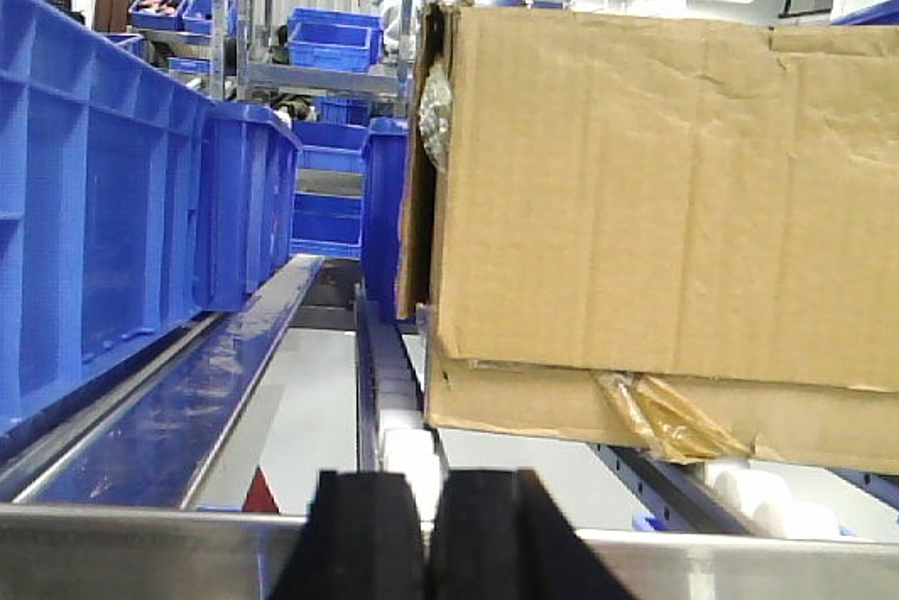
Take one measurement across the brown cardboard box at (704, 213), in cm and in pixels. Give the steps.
True size ≈ 18.8 cm
Edges: (694, 454), (713, 22)
Size in the image = sqrt((713 - 694)^2 + (454 - 22)^2) = 432 px
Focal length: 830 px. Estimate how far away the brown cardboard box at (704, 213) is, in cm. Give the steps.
Distance = focal length * true size / size in the image = 830 * 18.8 / 432 = 36.1 cm
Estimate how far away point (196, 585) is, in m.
0.212
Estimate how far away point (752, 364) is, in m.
0.368
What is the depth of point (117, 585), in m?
0.208
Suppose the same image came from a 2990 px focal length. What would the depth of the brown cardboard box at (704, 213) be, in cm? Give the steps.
Distance = focal length * true size / size in the image = 2990 * 18.8 / 432 = 130.1 cm
